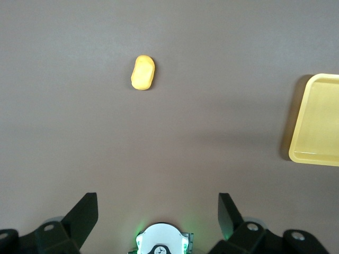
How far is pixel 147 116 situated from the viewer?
0.623 m

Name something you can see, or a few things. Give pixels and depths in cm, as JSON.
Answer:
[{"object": "potato", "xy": [142, 72], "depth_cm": 54.3}]

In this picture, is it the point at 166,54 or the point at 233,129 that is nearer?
the point at 166,54

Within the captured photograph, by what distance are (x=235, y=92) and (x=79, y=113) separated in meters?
0.472

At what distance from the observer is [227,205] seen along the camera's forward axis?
0.130 m

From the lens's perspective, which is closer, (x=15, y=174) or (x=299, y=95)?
(x=299, y=95)

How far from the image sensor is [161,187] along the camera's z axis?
2.241 feet

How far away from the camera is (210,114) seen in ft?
2.007

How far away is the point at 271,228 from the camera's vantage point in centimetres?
70.1

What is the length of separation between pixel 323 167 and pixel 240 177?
0.259 m

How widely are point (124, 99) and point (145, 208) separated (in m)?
0.379

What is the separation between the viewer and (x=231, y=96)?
0.596 meters

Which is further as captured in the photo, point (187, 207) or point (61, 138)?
point (187, 207)

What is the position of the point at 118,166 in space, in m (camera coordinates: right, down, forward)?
(-0.174, 0.120, 0.670)

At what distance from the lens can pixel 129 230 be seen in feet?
2.415

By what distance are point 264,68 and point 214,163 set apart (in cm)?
31.5

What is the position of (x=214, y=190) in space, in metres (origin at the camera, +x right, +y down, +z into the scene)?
(0.142, 0.203, 0.677)

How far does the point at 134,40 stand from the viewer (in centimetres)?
56.8
